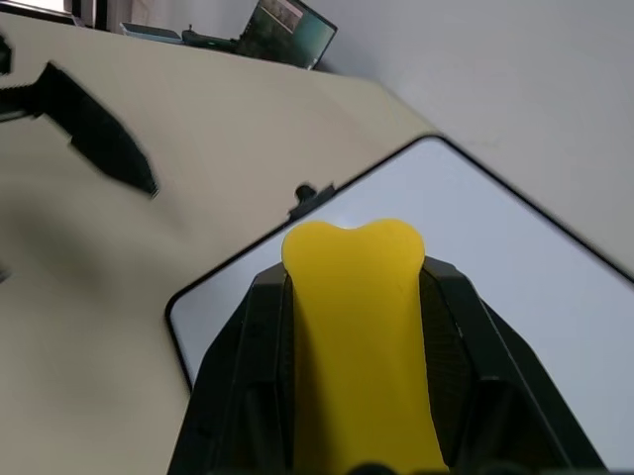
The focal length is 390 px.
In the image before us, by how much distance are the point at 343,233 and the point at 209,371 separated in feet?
0.138

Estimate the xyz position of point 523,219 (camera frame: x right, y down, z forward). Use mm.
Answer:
(110, -9, 201)

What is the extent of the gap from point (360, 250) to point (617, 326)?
14.7 cm

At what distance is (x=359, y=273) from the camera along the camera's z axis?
8.7 centimetres

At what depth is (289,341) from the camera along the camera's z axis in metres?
0.077

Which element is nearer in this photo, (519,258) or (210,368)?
(210,368)

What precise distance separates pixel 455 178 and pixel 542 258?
65 millimetres

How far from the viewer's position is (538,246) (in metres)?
0.192

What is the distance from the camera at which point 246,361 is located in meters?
0.063

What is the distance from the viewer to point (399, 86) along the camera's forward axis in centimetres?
78.2

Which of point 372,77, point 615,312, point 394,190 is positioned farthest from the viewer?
point 372,77

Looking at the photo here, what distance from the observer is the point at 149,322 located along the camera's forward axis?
0.229 metres

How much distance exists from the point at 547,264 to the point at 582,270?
0.015 m

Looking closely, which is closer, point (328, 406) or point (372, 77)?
point (328, 406)

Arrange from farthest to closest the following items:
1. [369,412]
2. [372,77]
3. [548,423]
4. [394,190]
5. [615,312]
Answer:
[372,77] → [394,190] → [615,312] → [369,412] → [548,423]

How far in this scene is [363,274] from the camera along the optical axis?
8.7cm

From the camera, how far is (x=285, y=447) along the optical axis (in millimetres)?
65

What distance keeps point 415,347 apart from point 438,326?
1.0 cm

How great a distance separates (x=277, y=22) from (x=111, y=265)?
2.514ft

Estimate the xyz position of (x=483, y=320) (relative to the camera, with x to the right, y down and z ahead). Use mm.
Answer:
(31, 15, 70)

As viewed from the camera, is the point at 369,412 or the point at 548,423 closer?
the point at 548,423

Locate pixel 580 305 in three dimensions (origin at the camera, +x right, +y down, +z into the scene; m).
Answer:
(0.120, 0.031, 0.173)

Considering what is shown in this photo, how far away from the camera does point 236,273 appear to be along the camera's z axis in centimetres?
23.2
